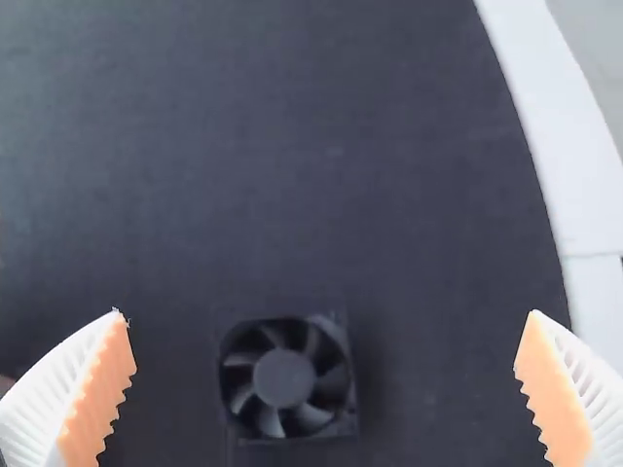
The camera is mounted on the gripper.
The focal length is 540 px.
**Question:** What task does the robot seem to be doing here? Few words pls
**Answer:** Probably picking up a small fan

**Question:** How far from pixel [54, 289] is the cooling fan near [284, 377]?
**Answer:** 21.6 cm

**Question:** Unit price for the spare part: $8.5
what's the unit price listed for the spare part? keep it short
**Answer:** $8.5 per unit

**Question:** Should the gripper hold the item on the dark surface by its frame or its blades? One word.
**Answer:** Frame

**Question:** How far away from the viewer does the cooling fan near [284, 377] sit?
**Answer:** 35.9 cm

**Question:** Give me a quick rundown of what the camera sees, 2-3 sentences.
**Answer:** A small black cooling fan with a square frame sits on a dark, nearly black surface. Ribbed white and orange gripper fingers show at the lower left and right edges. A white strip runs along the right side, and the image is a bit blurry.

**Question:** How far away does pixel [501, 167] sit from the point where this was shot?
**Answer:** 48.0 cm

